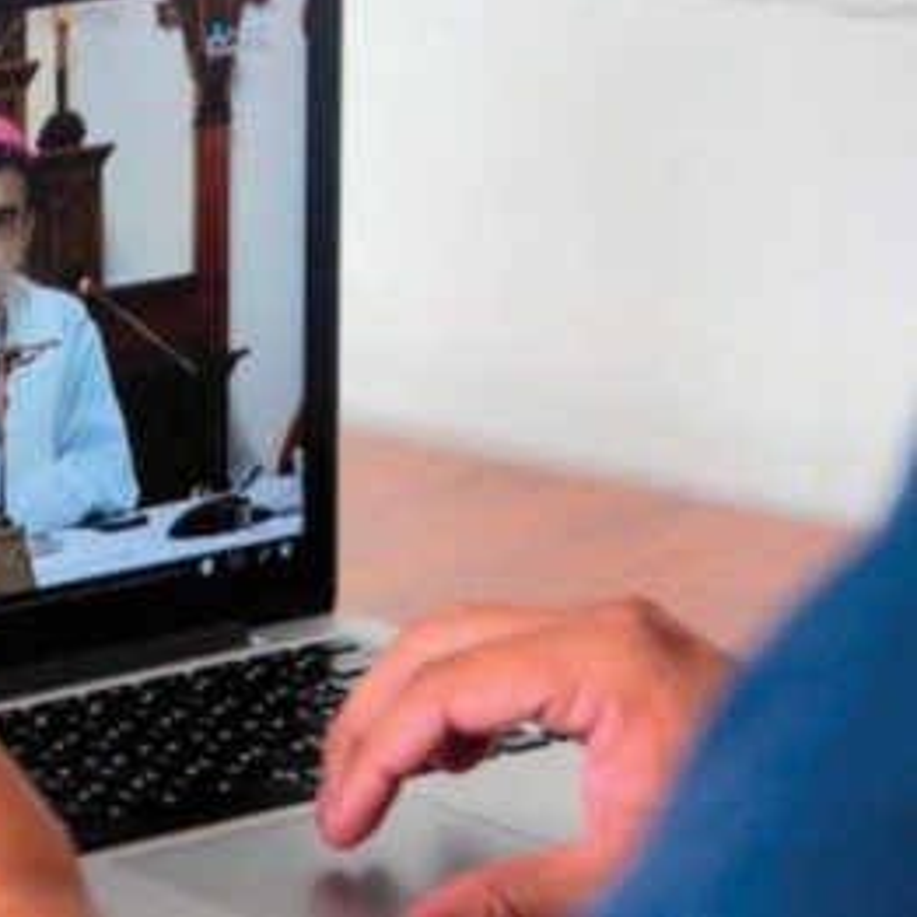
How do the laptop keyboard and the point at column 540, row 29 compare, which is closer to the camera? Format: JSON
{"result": "laptop keyboard"}
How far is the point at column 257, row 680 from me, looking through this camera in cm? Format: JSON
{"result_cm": 173}
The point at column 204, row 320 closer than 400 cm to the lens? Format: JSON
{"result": true}
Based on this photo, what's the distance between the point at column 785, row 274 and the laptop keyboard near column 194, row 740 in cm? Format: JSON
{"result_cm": 44}
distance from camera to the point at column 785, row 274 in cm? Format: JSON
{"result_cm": 204}
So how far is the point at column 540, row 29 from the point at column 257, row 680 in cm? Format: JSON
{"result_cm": 43}
